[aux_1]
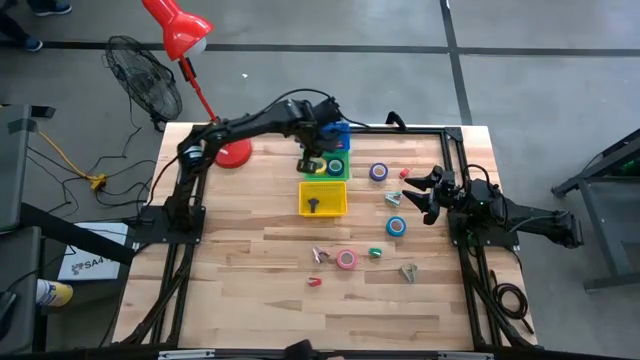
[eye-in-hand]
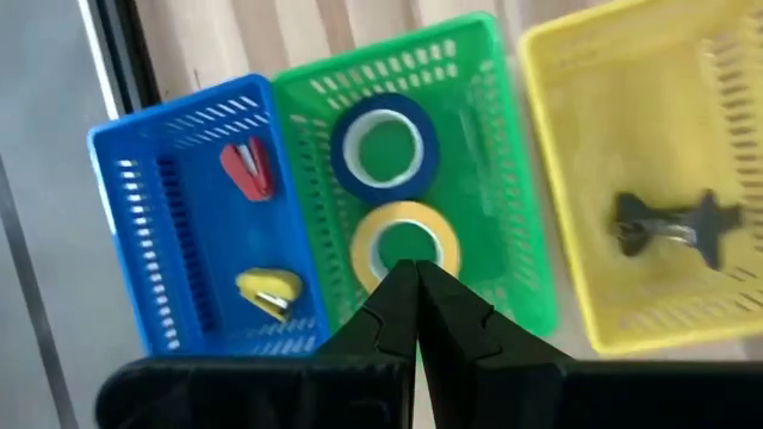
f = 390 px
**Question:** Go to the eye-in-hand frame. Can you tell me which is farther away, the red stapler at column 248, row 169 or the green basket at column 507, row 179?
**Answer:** The red stapler is more distant.

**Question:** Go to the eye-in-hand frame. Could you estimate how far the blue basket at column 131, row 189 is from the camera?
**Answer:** The blue basket at column 131, row 189 sits about 226 mm away.

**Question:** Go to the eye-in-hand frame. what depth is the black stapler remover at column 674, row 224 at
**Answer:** Its depth is about 177 mm.

